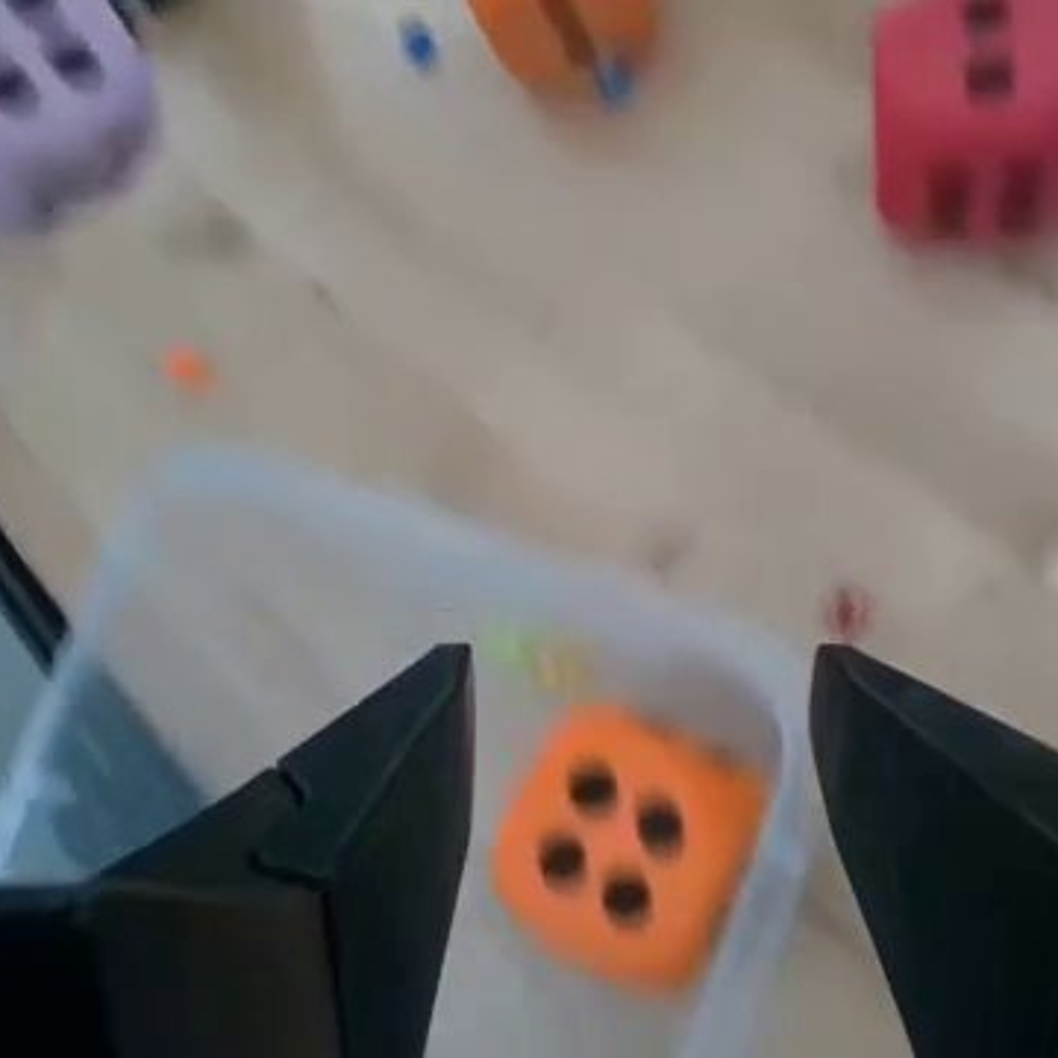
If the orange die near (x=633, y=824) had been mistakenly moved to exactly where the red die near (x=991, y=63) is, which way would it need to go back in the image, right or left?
left
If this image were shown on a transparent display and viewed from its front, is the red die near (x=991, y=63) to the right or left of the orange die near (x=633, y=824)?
right
